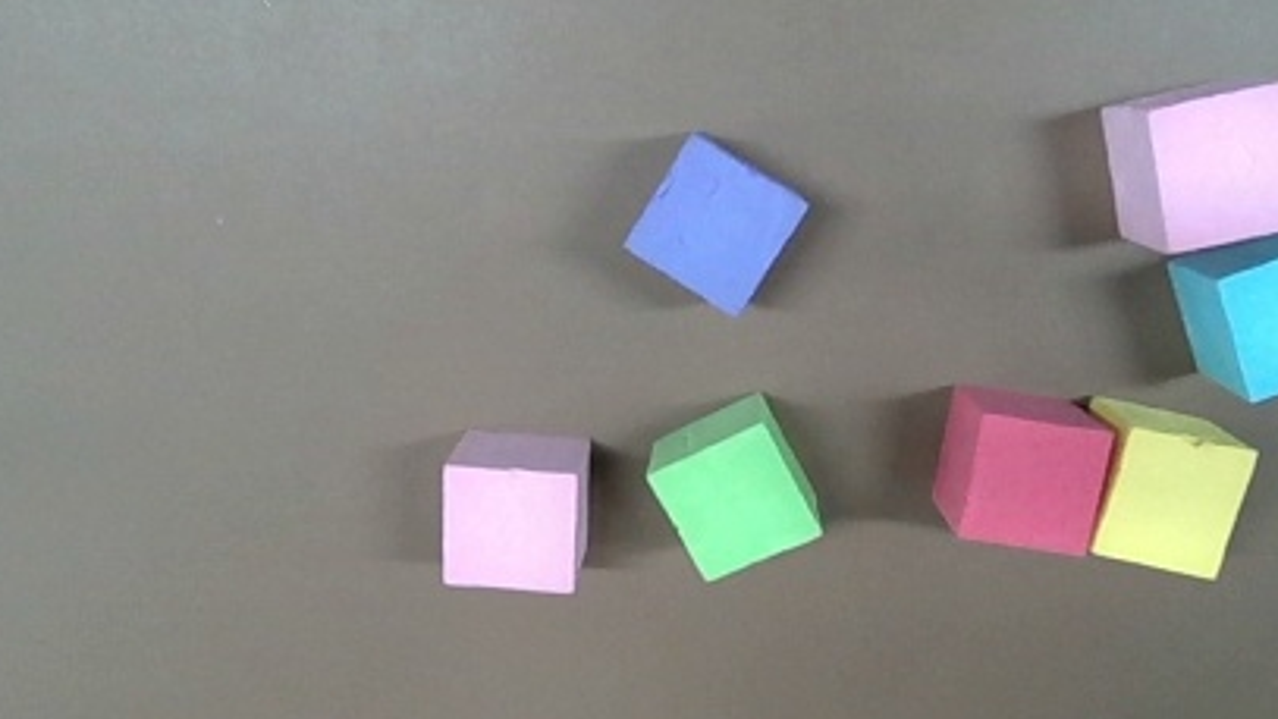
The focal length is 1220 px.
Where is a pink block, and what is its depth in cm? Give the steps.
Location: (1207, 158)
Endpoints: (1193, 87), (1217, 243)
Size in pixels = √((1217 - 1193)² + (243 - 87)²) = 158 px
Actual size ≈ 6.7 cm
Distance = focal length · actual size / size in pixels = 1220 · 6.7 / 158 = 51.7 cm
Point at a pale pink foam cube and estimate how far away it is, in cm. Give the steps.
Location: (516, 488)
Endpoints: (511, 587), (518, 433)
Size in pixels = √((518 - 511)² + (587 - 433)²) = 154 px
Actual size ≈ 7.6 cm
Distance = focal length · actual size / size in pixels = 1220 · 7.6 / 154 = 60.2 cm
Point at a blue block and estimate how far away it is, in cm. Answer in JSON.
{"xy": [1276, 312], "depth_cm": 52.7}
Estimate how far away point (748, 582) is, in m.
0.627
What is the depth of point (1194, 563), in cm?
55.5
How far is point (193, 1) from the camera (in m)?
0.576
